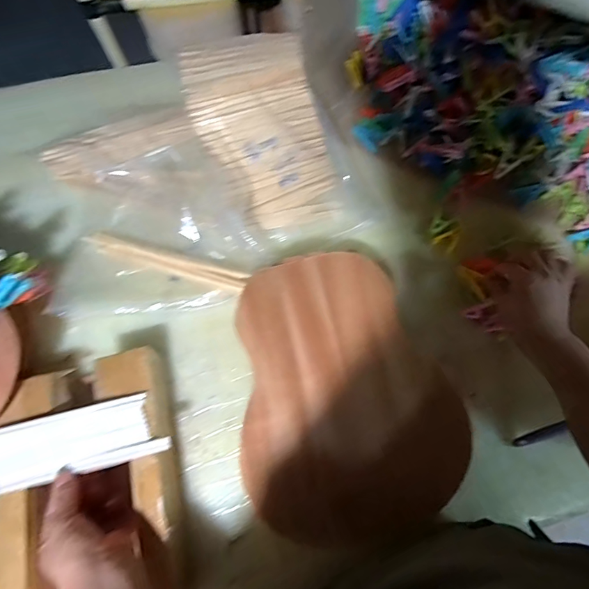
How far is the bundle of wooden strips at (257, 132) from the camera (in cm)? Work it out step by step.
Edge pixels: (232, 38), (284, 227)
Physical span ≈ 28.0 cm
Span in pixels = √((284 - 232)² + (227 - 38)²) = 196 px
Focal length ≈ 410 px
Distance from the camera = focal length × physical span / span in pixels = 410 × 28.0 / 196 = 58.6 cm
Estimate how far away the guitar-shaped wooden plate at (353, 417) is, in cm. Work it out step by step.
Edge pixels: (346, 251), (346, 546)
Physical span ≈ 34.0 cm
Span in pixels = 546 - 251 = 295 px
Distance from the camera = focal length × physical span / span in pixels = 410 × 34.0 / 295 = 47.3 cm
